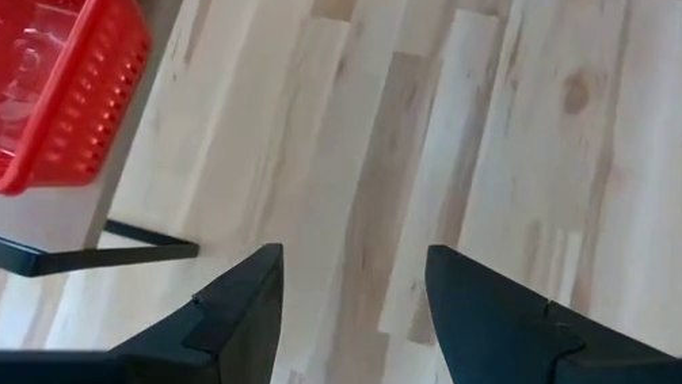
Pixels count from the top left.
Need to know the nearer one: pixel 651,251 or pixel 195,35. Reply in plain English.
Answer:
Of pixel 651,251 and pixel 195,35, the lower depth value goes to pixel 651,251.
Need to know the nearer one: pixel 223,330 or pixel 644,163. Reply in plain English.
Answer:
Of pixel 223,330 and pixel 644,163, the lower depth value goes to pixel 223,330.
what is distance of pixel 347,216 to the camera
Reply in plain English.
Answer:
Looking through the camera, pixel 347,216 is about 35.9cm away.
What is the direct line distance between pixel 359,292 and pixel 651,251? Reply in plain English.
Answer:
Measured point to point, pixel 359,292 and pixel 651,251 are 22.0cm apart.
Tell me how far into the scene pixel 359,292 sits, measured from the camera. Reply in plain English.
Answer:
Pixel 359,292 sits 34.8cm from the camera.
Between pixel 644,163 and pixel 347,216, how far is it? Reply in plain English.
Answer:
The Euclidean distance from pixel 347,216 to pixel 644,163 measures 23.3cm.
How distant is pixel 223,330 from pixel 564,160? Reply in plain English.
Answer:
The distance separating pixel 564,160 and pixel 223,330 is roughly 35.0cm.
